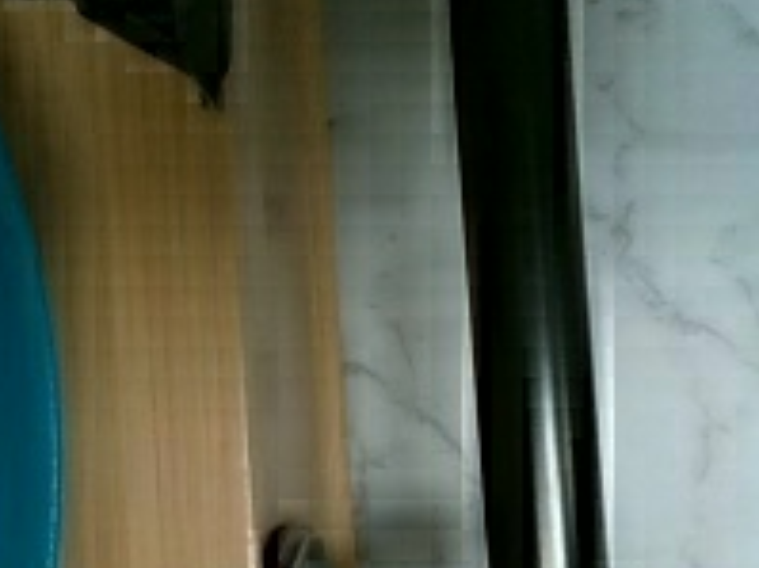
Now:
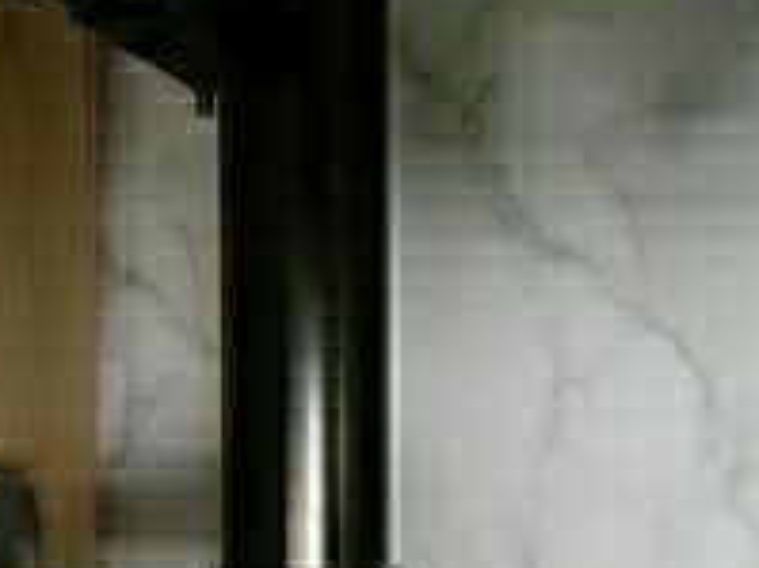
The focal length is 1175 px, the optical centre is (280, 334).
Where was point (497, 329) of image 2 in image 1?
[654, 389]
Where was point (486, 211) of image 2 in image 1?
[638, 300]
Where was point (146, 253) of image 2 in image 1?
[369, 347]
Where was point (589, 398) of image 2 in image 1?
[730, 436]
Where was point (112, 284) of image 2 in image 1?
[346, 372]
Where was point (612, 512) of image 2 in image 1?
[755, 522]
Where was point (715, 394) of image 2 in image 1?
out of view
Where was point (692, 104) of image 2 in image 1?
out of view
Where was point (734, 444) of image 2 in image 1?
out of view
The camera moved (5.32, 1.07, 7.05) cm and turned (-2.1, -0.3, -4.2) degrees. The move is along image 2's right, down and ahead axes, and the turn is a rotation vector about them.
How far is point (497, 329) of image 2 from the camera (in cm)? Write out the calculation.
Same point in image 1: (654, 389)
Lens distortion: small
Corrected for the turn = (654, 389) rotated by (2.1, 0.3, 4.2) degrees = (657, 373)
Shift in x = 657 - 497 = 160 px
Pixels from centre = 657 - 280 = 377 px
Depth = (focal length · move right - pixels from centre · move ahead) / shift = (1175 · 5.32 - 377 · 7.05) / 160 = (6251 - 2657.85) / 160 = 3593.15 / 160 = 22.5 cm
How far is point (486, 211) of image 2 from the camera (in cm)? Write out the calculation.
Same point in image 1: (638, 300)
Lens distortion: small
Corrected for the turn = (638, 300) rotated by (2.1, 0.3, 4.2) degrees = (648, 283)
Shift in x = 648 - 486 = 162 px
Pixels from centre = 648 - 280 = 368 px
Depth = (focal length · move right - pixels from centre · move ahead) / shift = (1175 · 5.32 - 368 · 7.05) / 162 = (6251 - 2594.4) / 162 = 3656.6 / 162 = 22.6 cm
